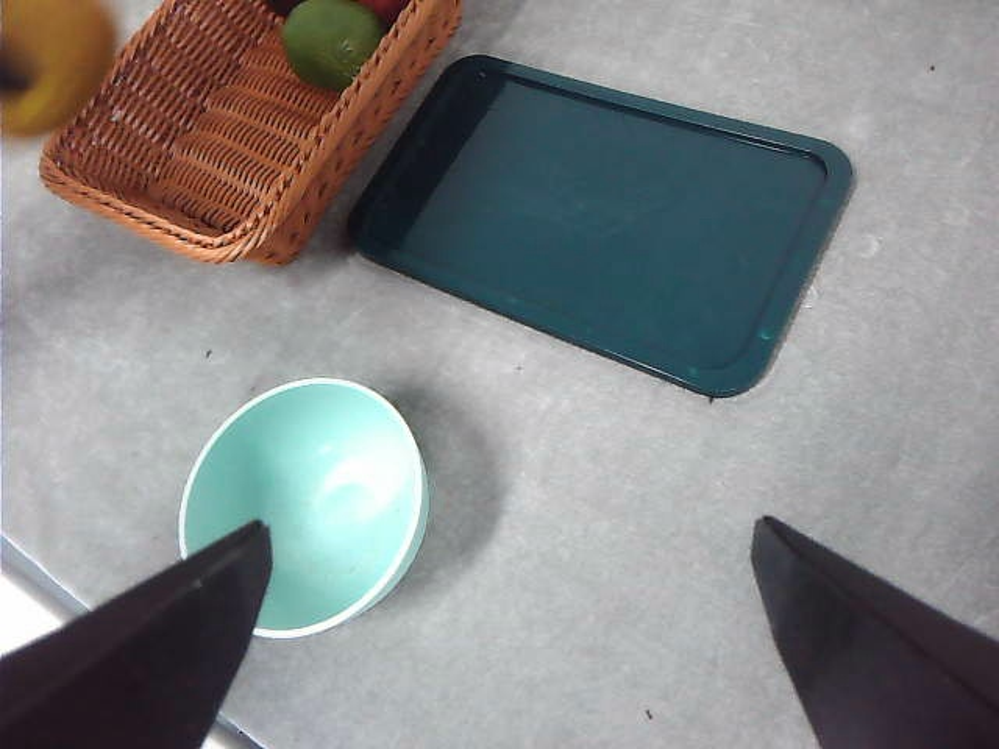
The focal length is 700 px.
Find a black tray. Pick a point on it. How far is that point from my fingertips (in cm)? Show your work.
Where the fingertips would meet: at (517, 541), depth ≈ 12.3 cm
Black tray: at (601, 219), depth ≈ 41.1 cm
Ahead = object depth - fingertip depth = 41.1 - 12.3 = 28.8 cm
Right of the fingertips ≈ 5.1 cm
Down from the fingertips ≈ -11.9 cm
Straight-line distance = sqrt(ahead^2 + right^2 + down^2) = sqrt(28.8^2 + 5.1^2 + (-11.9)^2) = 31.6 cm
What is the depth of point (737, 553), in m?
0.329
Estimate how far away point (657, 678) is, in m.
0.316
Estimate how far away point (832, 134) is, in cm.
40.3
